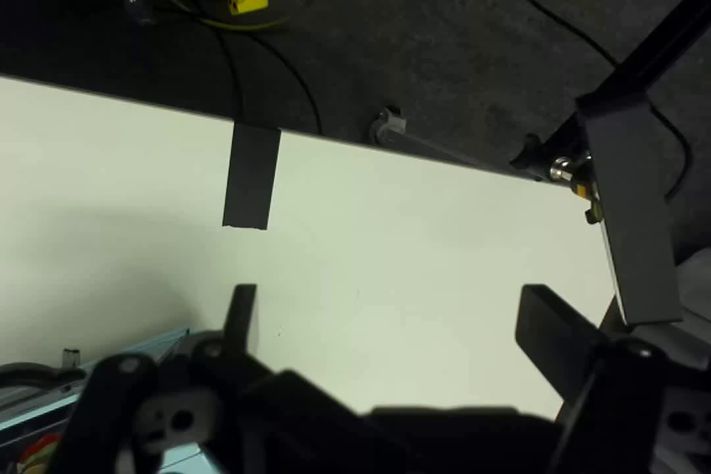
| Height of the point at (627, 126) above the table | 258 mm |
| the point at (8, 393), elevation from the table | 165 mm |
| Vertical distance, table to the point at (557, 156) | 165 mm |
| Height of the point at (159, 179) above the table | 0 mm |
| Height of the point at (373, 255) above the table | 0 mm |
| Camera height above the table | 502 mm |
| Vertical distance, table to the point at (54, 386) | 164 mm |
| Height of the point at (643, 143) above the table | 262 mm |
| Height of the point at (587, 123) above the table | 249 mm |
